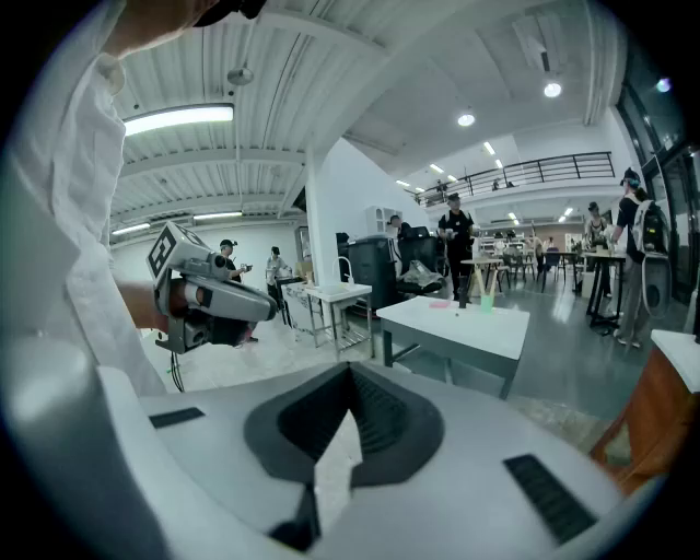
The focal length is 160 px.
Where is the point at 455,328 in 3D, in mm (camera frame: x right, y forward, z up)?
(443, 623, -206)

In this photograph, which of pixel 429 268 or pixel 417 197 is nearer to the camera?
pixel 429 268

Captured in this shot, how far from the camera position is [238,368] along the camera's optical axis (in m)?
1.619

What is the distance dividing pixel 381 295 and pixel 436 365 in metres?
1.192

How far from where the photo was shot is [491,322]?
0.601 metres

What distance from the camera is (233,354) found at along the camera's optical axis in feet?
6.232

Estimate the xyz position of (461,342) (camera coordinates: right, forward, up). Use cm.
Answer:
(40.6, 52.7, -23.2)

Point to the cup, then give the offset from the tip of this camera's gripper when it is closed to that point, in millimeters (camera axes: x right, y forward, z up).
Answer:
[488, 300], offset (683, 572, -45)

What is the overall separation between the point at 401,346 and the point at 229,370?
1971mm

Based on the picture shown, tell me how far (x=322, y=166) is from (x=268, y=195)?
87.03 inches

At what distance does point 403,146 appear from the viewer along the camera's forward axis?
19.366 ft

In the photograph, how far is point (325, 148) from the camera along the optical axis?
1879mm

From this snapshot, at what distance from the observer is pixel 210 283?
5.93 inches

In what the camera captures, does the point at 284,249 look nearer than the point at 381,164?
Yes

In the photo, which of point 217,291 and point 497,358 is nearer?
point 217,291

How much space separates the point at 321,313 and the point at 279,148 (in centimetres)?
258.7

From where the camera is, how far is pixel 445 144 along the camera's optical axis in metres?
4.976

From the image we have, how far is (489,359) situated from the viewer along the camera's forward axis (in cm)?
43.2
